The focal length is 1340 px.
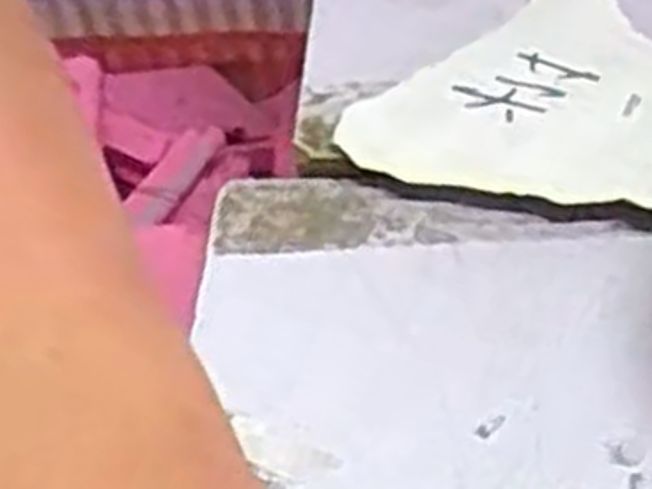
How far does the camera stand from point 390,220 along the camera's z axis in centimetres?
35.5

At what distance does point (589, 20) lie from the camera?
0.39m

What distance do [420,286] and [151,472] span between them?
167 millimetres

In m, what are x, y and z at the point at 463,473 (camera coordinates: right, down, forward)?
(0.031, 0.052, 0.303)

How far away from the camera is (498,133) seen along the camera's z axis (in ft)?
1.18

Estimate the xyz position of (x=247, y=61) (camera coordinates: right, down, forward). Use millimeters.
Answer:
(-80, -189, 1416)

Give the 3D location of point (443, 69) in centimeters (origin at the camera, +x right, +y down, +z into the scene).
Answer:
(3.3, -4.9, 37.9)

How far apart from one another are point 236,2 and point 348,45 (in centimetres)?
96.3

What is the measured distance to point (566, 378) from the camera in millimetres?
314

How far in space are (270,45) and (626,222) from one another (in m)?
1.07

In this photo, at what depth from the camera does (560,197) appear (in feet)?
1.11

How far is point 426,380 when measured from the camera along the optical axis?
1.054 ft

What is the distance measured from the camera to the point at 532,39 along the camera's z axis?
383 millimetres

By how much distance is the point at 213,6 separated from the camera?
135.0 cm

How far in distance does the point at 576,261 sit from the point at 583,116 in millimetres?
45

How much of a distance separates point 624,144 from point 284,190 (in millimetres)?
92

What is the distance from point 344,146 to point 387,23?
0.06m

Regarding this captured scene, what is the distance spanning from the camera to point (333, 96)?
379 mm
